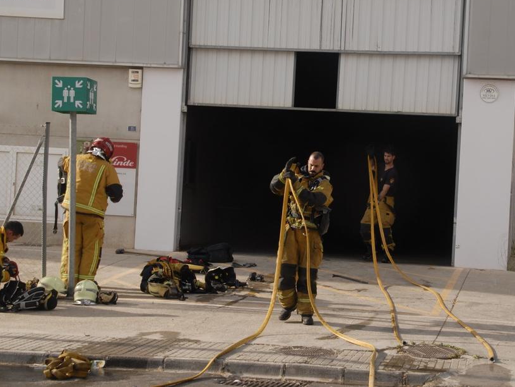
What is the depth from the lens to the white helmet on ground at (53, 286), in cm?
846.1
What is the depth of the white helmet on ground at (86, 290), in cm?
836.7
